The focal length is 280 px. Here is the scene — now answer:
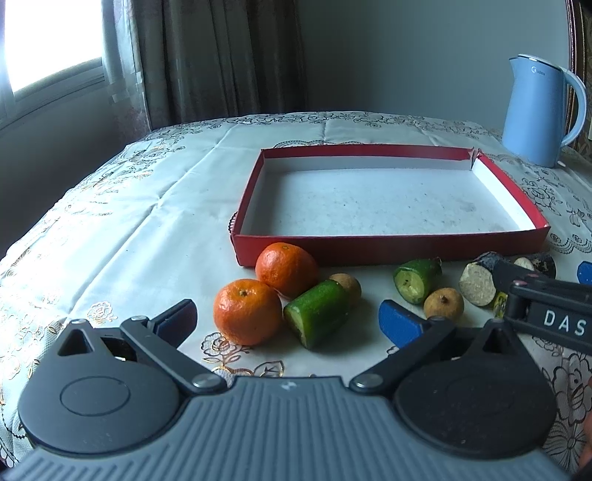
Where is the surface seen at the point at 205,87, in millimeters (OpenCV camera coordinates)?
(-279, -493, 800)

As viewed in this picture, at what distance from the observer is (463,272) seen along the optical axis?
18.6 centimetres

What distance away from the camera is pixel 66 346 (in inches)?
2.59

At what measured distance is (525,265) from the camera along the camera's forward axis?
16.3cm

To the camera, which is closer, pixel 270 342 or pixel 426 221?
pixel 270 342

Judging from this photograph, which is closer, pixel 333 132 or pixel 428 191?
pixel 428 191

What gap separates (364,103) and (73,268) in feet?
4.19

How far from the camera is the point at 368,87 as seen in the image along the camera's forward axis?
3.623 ft

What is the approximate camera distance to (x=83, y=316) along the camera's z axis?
0.19 metres

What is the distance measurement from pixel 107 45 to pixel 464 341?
100.0 centimetres

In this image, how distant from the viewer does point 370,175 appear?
1.117 ft

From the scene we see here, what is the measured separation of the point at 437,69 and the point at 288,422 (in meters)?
1.30

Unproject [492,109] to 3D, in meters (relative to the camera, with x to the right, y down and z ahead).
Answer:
(0.870, -0.538, 0.853)

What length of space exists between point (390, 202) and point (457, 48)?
107.5 cm

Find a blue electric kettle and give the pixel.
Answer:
(538,111)

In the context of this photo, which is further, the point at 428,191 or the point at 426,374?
the point at 428,191

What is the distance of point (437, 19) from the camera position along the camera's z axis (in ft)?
2.50

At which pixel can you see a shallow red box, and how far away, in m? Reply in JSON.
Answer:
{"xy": [389, 250], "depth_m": 0.203}

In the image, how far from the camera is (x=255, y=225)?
0.899 ft
